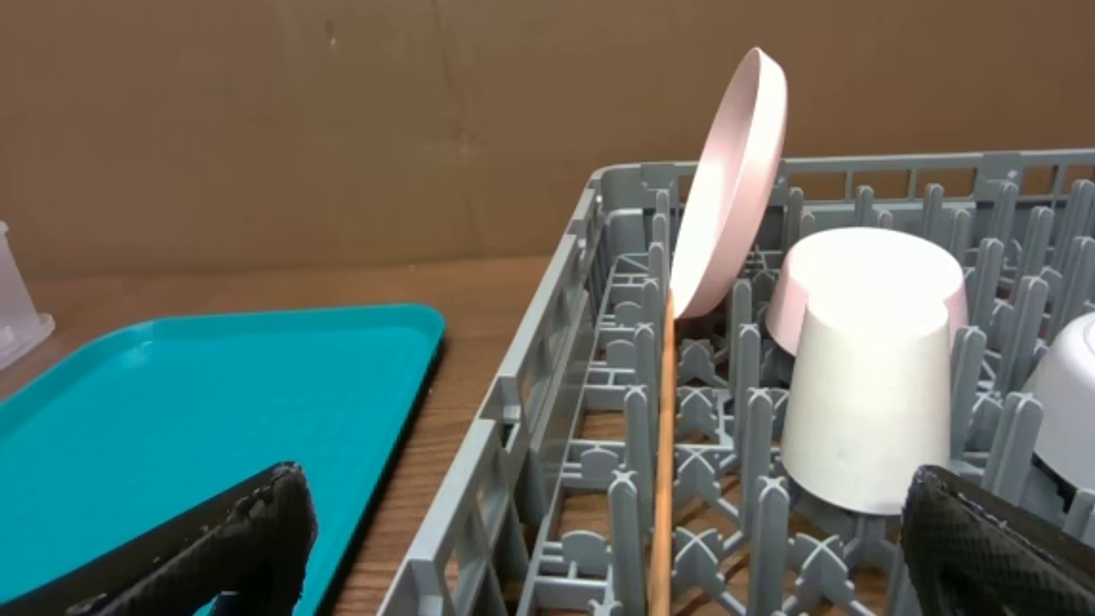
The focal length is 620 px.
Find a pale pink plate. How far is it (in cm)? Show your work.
Location: (739, 199)
Endpoints: (688, 316), (773, 61)
Size in the image = √((773 - 688)² + (316 - 61)²) = 269 px
Physical size ≈ 15.8 cm
Depth = focal length · physical size / size in the image = 620 · 15.8 / 269 = 36.4 cm
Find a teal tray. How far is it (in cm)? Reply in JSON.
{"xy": [193, 399], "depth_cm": 44.7}
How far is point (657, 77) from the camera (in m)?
0.56
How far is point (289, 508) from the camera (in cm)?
8.9
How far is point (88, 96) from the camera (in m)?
0.59
